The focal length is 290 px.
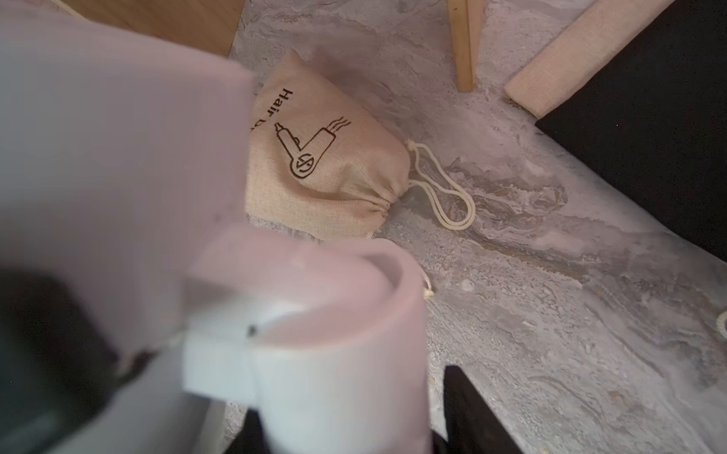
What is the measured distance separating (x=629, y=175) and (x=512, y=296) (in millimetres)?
123

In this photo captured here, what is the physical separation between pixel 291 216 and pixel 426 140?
0.516ft

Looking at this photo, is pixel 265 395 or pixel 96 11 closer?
pixel 265 395

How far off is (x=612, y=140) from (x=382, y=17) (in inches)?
11.29

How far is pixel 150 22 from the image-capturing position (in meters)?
0.36

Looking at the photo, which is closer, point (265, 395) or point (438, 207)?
point (265, 395)

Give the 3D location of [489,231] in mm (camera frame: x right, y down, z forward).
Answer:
(115, 4, 261)

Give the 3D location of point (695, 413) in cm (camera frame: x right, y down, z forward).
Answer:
(21.9, 11.5, 19.0)

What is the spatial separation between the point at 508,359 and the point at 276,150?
0.859 ft

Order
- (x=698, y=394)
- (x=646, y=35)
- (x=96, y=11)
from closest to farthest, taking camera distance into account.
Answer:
(x=698, y=394), (x=646, y=35), (x=96, y=11)

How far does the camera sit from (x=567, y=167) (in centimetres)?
24.7

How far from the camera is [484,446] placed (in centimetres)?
6.4

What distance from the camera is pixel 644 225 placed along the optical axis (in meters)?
0.22

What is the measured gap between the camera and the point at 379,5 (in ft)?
1.21

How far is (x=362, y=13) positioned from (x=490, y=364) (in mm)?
407

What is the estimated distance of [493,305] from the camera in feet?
0.81

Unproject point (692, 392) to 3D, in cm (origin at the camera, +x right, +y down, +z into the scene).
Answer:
(22.0, 10.3, 19.2)

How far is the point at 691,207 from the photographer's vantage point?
197mm

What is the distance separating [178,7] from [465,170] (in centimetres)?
42.6

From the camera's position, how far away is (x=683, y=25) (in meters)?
0.22

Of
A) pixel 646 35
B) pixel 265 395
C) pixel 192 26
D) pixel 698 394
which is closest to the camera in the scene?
pixel 265 395

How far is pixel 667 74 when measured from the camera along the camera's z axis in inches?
8.55

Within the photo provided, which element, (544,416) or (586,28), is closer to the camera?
(544,416)
